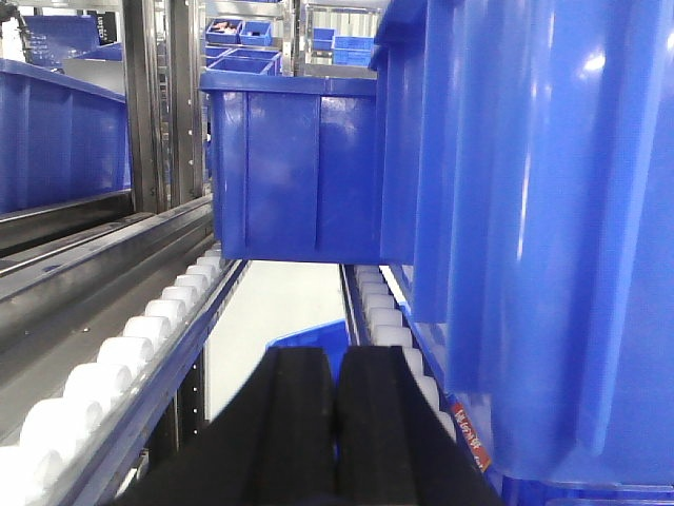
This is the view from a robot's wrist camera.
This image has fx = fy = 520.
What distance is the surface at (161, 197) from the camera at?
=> 0.853 metres
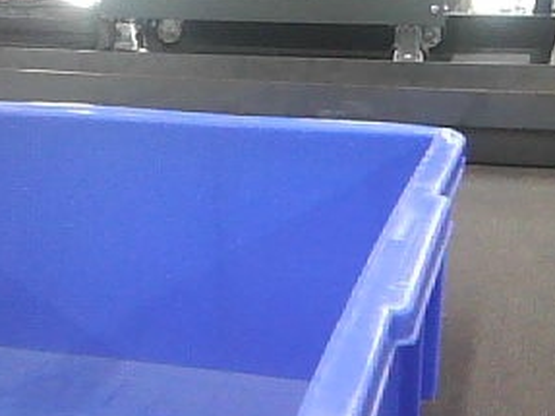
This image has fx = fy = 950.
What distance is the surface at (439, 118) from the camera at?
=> 0.958 metres
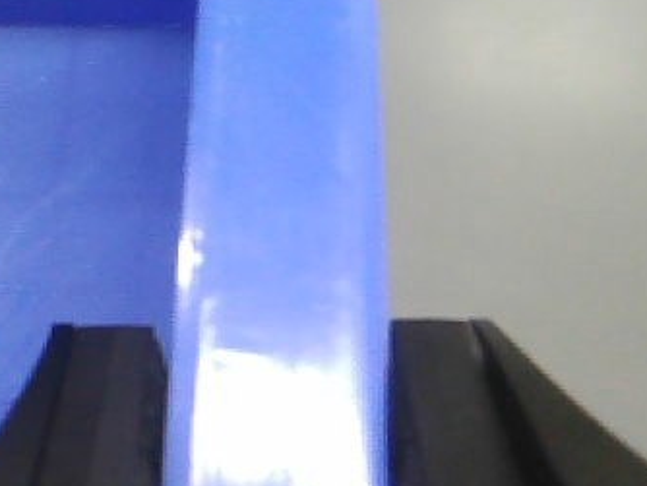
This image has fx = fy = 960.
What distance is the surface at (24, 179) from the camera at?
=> 0.287 metres
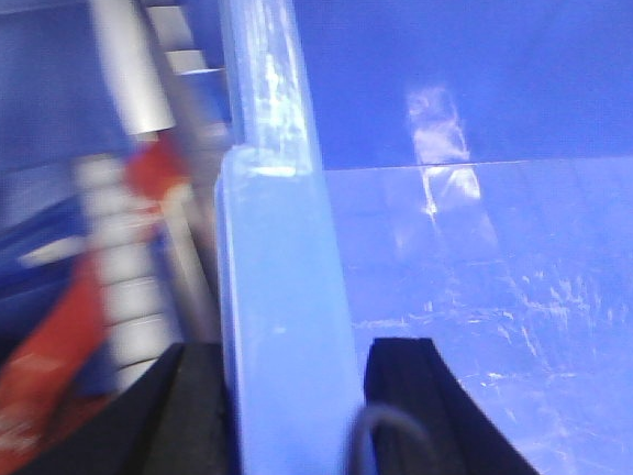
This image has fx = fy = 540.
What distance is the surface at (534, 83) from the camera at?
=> 0.285 metres
